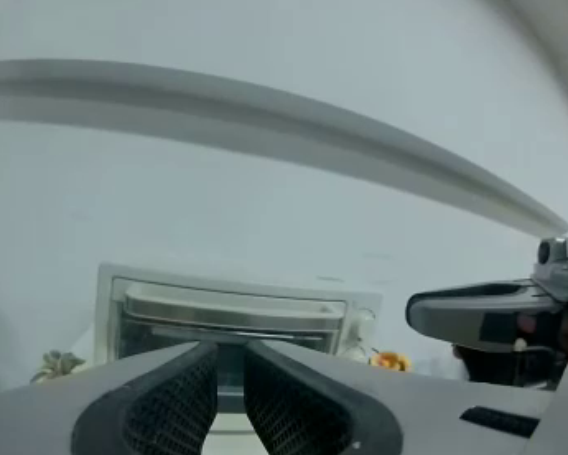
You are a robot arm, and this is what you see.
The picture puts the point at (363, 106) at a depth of 29.2 in.
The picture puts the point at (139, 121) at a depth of 25.7 in.
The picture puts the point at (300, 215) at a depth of 33.3 in.
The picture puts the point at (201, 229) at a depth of 28.8 in.
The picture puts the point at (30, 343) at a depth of 20.7 in.
